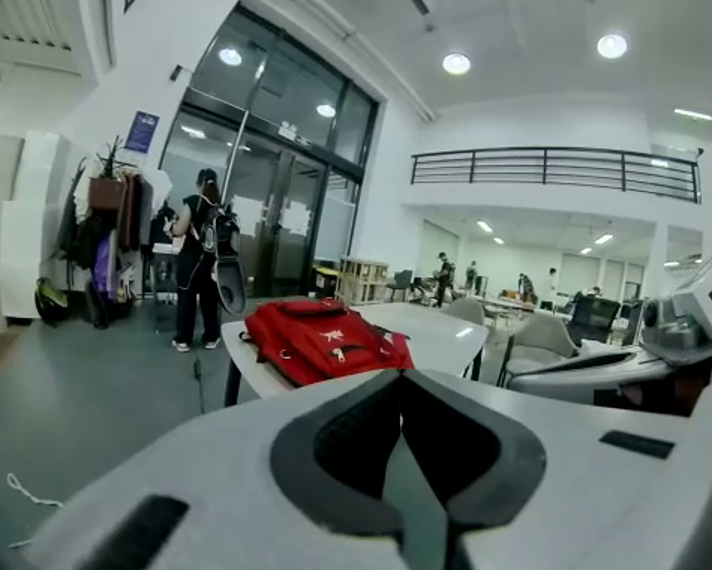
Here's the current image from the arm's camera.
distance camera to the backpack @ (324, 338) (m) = 0.60
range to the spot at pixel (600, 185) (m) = 2.27
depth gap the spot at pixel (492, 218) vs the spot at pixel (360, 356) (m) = 3.89
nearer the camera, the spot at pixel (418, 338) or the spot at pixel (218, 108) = spot at pixel (418, 338)
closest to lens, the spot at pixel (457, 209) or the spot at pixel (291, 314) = spot at pixel (291, 314)
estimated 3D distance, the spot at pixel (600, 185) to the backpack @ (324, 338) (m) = 4.87
